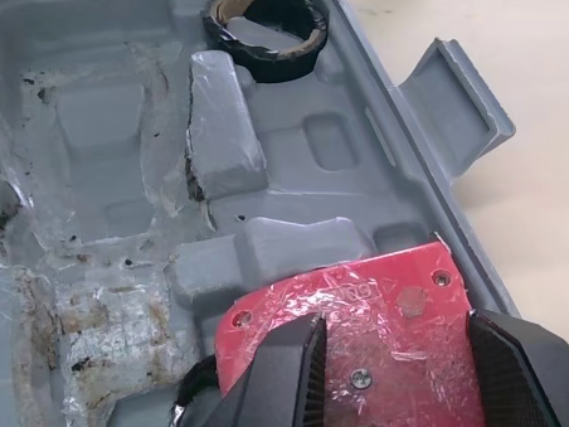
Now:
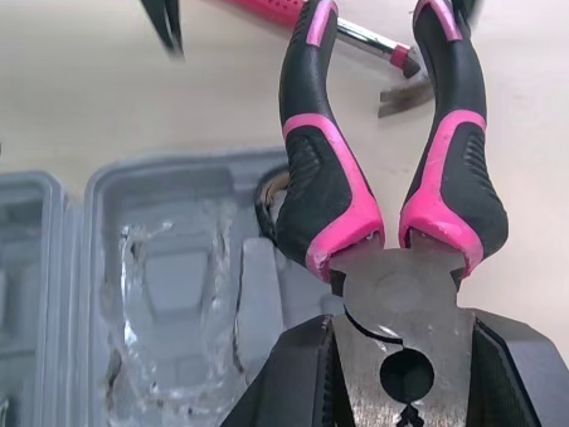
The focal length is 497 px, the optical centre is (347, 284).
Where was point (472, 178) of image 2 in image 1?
moved
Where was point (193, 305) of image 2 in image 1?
[127, 138]
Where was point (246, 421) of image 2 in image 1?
on the gripper
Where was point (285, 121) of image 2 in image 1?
out of view
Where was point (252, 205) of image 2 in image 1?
[201, 41]
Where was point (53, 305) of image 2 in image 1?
out of view
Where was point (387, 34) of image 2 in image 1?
out of view
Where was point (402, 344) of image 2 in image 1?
moved
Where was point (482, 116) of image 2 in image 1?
out of view
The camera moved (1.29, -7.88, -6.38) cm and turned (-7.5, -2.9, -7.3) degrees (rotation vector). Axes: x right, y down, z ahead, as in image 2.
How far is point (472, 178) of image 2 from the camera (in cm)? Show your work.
In image 1: it moved, so can't triangulate
Depth ≈ 10.5 cm
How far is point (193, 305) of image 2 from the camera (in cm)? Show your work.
In image 1: (127, 138)
Lens distortion: small
Without the rotation = (127, 138) rotated by (7.5, 2.9, 7.3) degrees = (171, 41)
Disparity in y = 41 - 305 = -264 px
Pixels from centre = 41 - 284 = -243 px
Depth = (focal length * move down - pixels from centre * move ahead) / disparity = (497 * (-7.88) - (-243) * (-6.38)) / (-264) = (-3916.36 - 1550.34) / (-264) = -5466.7 / (-264) = 20.7 cm
